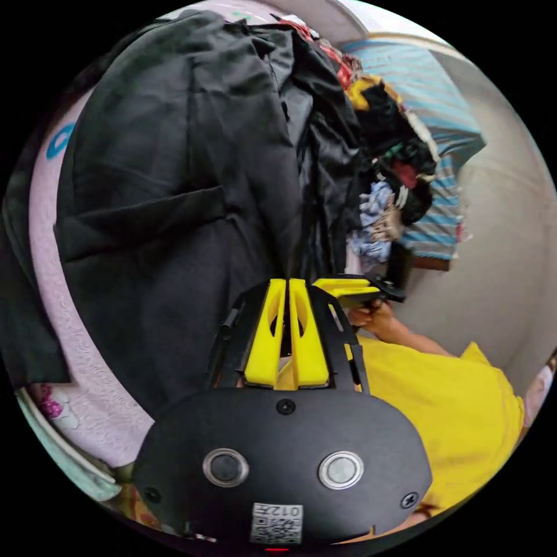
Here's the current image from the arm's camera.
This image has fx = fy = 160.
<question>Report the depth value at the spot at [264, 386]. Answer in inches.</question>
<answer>approx. 2.4 inches</answer>
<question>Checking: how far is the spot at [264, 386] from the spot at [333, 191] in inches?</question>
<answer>approx. 15.5 inches</answer>
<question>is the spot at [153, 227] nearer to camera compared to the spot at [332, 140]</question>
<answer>yes</answer>
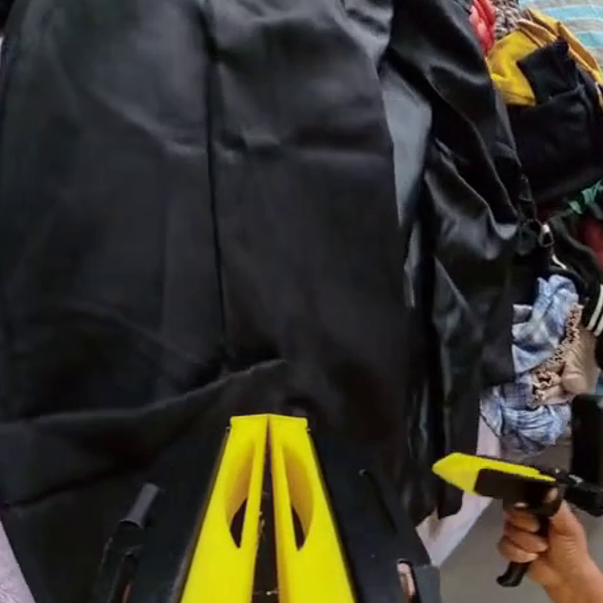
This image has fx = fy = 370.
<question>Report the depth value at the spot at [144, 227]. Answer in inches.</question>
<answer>approx. 7.0 inches</answer>
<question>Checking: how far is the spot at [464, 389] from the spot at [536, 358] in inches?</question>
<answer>approx. 13.1 inches</answer>
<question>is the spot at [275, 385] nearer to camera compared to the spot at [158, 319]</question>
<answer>no</answer>
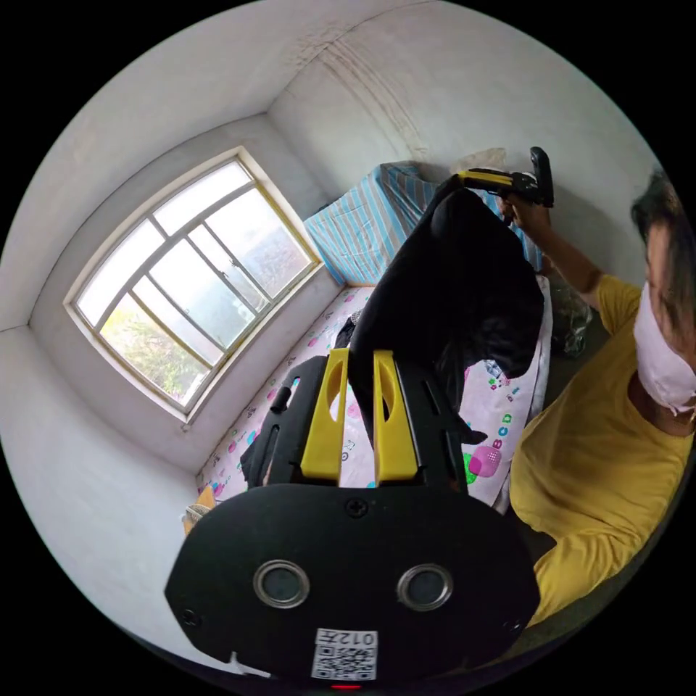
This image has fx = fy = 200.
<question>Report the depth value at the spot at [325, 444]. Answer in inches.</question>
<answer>approx. 2.8 inches</answer>
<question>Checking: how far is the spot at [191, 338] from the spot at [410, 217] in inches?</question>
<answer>approx. 95.8 inches</answer>
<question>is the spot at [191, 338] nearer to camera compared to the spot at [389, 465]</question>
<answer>no</answer>
